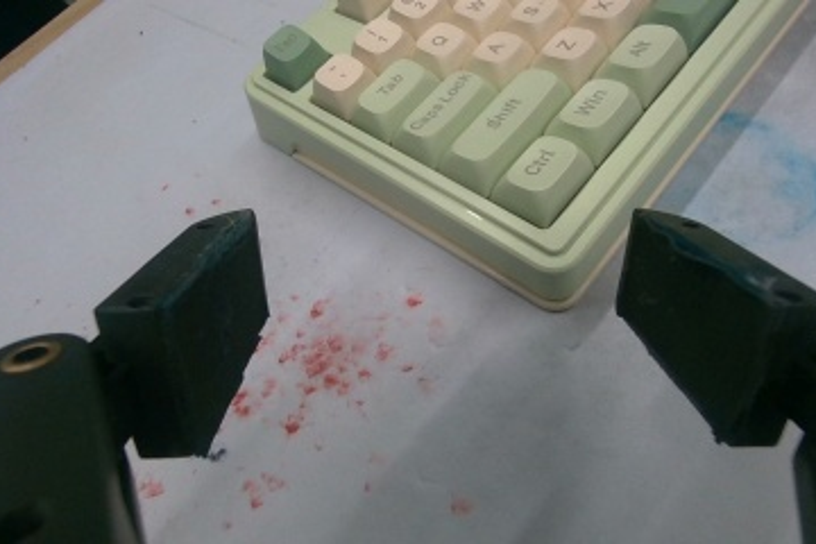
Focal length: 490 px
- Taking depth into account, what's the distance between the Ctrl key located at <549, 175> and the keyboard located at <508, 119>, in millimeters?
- 23 mm.
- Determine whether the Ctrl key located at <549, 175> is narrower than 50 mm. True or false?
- True.
